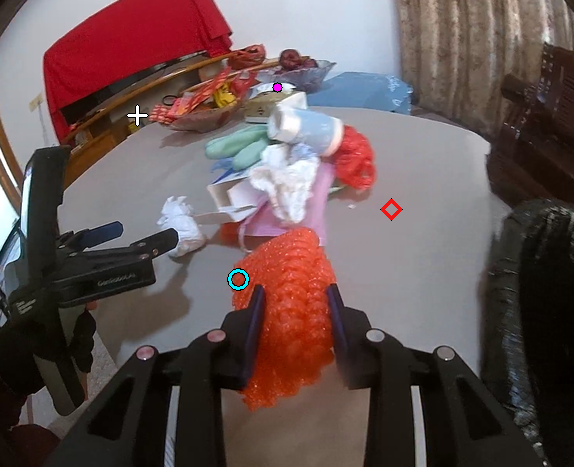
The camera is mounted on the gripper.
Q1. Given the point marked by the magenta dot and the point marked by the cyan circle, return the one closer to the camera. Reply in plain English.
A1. Comparing the point marked by the magenta dot and the point marked by the cyan circle, the smaller distance from the camera belongs to the point marked by the cyan circle.

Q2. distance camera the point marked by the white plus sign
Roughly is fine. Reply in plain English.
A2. The picture puts the point marked by the white plus sign at a depth of 53 in.

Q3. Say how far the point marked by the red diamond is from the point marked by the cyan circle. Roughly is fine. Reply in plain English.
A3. The point marked by the red diamond and the point marked by the cyan circle sit about 7 in from each other.

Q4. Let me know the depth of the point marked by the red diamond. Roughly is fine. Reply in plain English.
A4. Relative to the camera, the point marked by the red diamond sits at a depth of 9 in.

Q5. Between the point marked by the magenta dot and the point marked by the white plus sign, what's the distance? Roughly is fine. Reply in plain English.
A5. The Euclidean distance from the point marked by the magenta dot to the point marked by the white plus sign measures 60 in.

